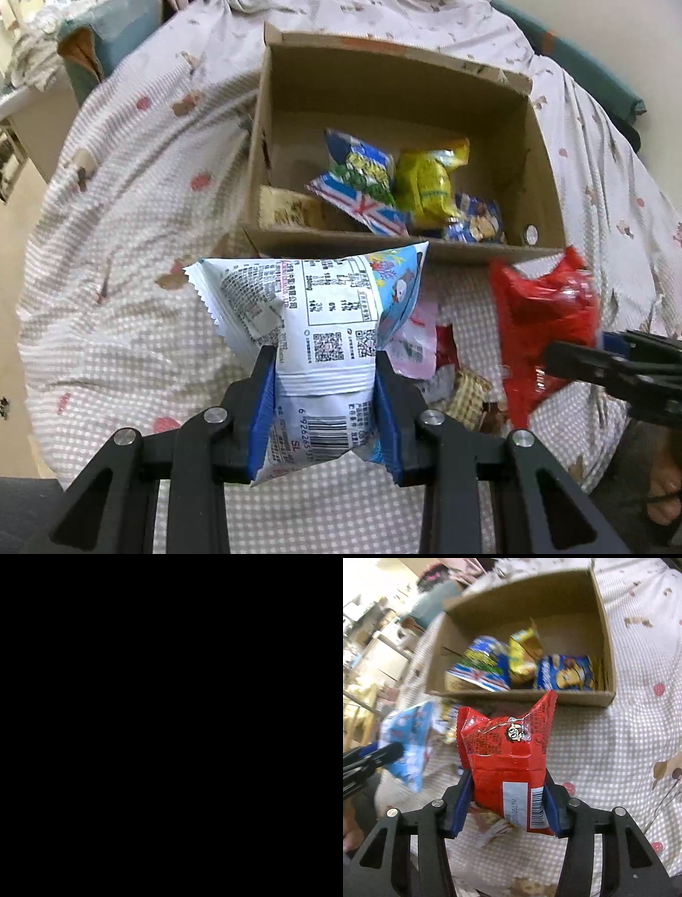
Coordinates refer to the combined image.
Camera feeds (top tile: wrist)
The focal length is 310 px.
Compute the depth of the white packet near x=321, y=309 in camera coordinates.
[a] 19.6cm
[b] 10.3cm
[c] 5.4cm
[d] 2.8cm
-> b
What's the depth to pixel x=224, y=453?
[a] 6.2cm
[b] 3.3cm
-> a
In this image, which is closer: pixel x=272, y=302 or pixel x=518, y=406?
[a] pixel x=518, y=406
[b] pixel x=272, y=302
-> b
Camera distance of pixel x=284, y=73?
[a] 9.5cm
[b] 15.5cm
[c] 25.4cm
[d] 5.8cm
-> c
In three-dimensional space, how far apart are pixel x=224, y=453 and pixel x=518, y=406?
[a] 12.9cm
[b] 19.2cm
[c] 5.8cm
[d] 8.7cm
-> b
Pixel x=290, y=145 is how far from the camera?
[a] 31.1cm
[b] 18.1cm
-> a
